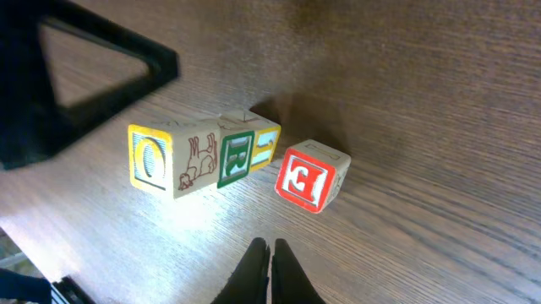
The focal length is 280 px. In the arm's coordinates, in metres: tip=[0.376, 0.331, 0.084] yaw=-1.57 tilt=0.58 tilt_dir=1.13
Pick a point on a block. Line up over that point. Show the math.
Block: at (316, 164)
Spot straight below the gripper: (326, 197)
Gap right in the image ≈ -0.006 m
Gap up in the image ≈ 0.018 m
Image right, in the arm's axes = (cos(yaw), sin(yaw)) = (cos(-1.57), sin(-1.57)) = (0.001, -1.000)
Image up, in the arm's axes = (-sin(yaw), cos(yaw)) = (1.000, 0.001)
Move = gap right × image right + gap up × image up = -0.006 × (0.001, -1.000) + 0.018 × (1.000, 0.001) = (0.018, 0.006) m
New position = tip + move = (0.376, 0.331) + (0.018, 0.006) = (0.394, 0.337) m
Length of the move = √(0.018² + 0.006²) = 0.019 m
Already lined up (within 0.02 m)? 0.019 < 0.02, so yes
